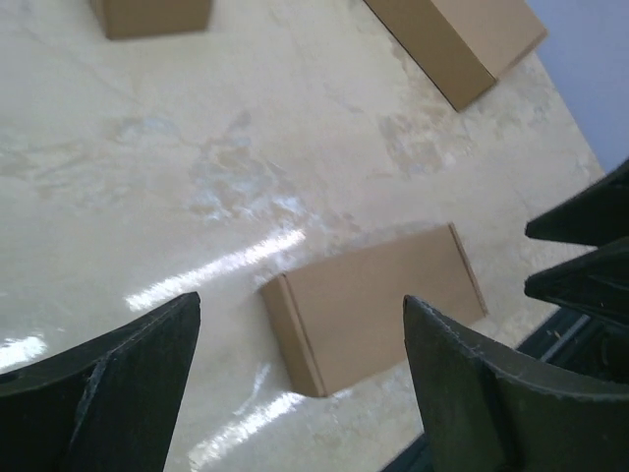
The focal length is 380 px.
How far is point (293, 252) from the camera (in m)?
0.34
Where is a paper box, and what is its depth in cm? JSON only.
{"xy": [125, 19], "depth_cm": 31.2}
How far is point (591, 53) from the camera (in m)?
0.61
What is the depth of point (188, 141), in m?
0.33
